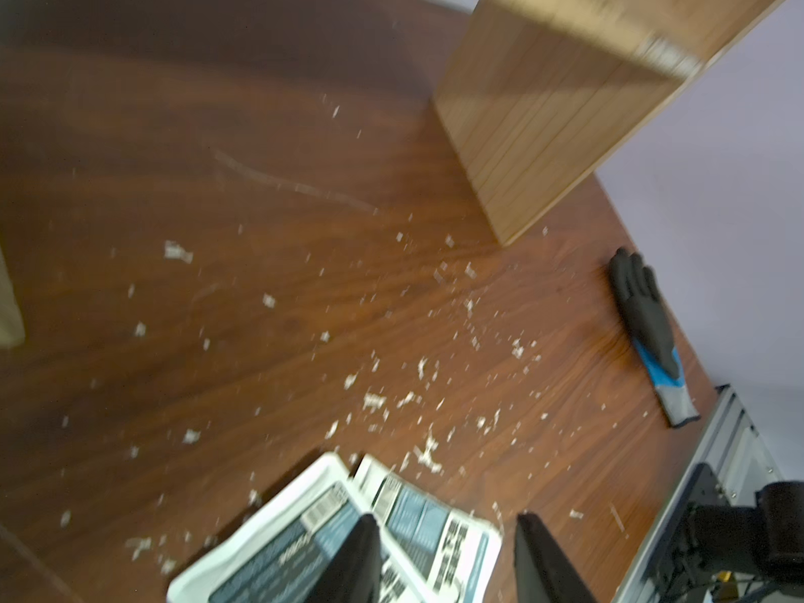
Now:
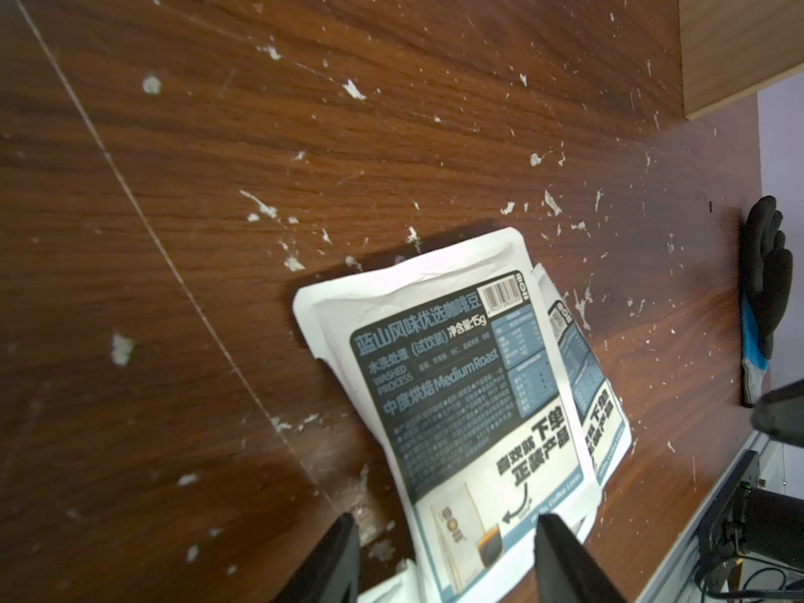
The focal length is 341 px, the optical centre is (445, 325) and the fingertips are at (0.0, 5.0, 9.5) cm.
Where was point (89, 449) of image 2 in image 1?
out of view
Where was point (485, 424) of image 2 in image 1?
out of view
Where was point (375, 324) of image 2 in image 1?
[225, 582]
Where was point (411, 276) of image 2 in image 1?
[250, 533]
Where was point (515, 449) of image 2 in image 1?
out of view
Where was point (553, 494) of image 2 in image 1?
out of view
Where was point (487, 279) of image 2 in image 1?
[308, 505]
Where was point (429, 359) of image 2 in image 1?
[266, 587]
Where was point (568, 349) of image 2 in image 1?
[403, 509]
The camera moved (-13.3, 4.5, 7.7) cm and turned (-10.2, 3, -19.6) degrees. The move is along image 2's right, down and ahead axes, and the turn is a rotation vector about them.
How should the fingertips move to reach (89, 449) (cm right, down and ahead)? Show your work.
Same point in image 1: out of view, so can't triangulate
Depth ≈ 7.6 cm
Right of the camera ≈ -8.0 cm
Down from the camera ≈ 2.6 cm
Offset = (right, down, depth) − fingertips = (-8.0, 2.6, 7.6) − (0.0, 5.0, 9.5) = (-8.0, -2.4, -1.9) cm
Between the fingers? no
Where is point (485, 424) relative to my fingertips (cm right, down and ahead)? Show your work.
Same point in image 1: out of view, so can't triangulate
Depth ≈ 12.7 cm
Right of the camera ≈ 1.5 cm
Down from the camera ≈ 3.4 cm
Offset = (right, down, depth) − fingertips = (1.5, 3.4, 12.7) − (0.0, 5.0, 9.5) = (1.5, -1.6, 3.2) cm
Between the fingers? no
